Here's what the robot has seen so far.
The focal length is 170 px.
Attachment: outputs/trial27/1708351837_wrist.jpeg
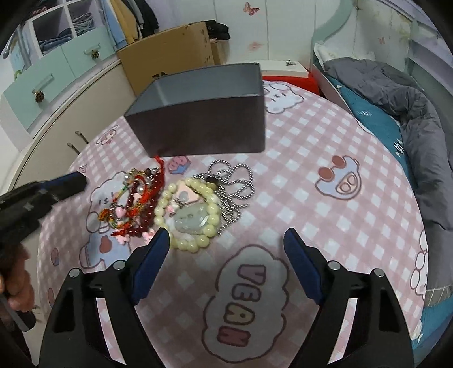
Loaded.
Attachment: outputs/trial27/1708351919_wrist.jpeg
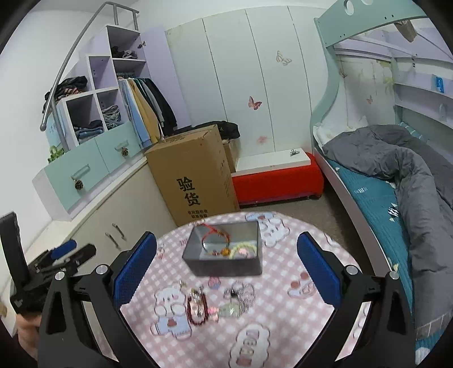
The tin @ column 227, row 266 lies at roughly 0.29 m from the camera.
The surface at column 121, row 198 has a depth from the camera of 0.83 m.
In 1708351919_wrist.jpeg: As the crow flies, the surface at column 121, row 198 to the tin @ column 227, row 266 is 0.79 m.
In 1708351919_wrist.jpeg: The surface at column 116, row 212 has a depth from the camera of 0.79 m.
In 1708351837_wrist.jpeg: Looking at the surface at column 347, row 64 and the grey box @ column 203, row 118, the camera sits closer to the grey box @ column 203, row 118.
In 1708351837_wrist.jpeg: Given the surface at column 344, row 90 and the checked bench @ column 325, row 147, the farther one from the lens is the surface at column 344, row 90.
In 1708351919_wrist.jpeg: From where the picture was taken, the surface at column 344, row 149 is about 1.05 m away.
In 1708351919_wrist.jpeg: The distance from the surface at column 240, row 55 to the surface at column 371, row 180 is 1.40 m.
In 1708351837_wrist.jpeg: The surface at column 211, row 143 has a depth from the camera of 0.18 m.
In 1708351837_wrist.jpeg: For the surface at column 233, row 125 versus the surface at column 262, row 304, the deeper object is the surface at column 233, row 125.
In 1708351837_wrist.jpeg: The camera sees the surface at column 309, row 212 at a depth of 0.14 m.
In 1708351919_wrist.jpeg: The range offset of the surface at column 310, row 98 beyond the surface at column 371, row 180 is 0.50 m.
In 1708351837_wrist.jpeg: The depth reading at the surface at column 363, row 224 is 0.12 m.
